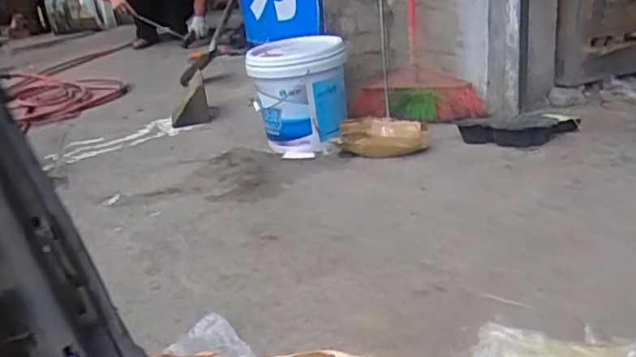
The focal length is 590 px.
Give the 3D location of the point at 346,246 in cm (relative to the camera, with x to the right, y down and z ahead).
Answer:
(5.4, 12.6, 110.2)

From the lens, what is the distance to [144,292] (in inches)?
40.16

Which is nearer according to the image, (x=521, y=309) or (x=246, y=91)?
(x=521, y=309)

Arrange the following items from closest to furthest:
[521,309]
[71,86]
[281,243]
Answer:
[521,309], [281,243], [71,86]

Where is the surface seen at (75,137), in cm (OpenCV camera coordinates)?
(-79.6, -13.5, 194.2)

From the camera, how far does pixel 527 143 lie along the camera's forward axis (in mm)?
1390

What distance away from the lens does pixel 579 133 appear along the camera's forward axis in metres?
1.379

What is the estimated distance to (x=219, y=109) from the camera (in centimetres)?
209.3

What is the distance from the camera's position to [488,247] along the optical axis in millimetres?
1034

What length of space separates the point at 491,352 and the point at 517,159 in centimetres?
68.7

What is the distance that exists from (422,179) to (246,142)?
2.051ft

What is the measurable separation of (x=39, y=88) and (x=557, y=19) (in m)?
1.958

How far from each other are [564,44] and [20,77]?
2.097 metres

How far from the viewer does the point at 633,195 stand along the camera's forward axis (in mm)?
1127

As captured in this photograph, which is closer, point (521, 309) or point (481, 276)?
point (521, 309)

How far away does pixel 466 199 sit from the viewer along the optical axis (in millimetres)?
1216

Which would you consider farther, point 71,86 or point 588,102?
point 71,86

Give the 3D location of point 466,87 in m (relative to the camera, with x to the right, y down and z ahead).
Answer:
(0.387, -0.238, 1.543)

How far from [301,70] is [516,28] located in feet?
1.750

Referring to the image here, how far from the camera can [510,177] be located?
1.267m

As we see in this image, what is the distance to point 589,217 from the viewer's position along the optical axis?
1.080 m

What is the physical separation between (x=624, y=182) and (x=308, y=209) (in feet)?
2.094

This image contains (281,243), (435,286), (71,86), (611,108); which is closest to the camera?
(435,286)
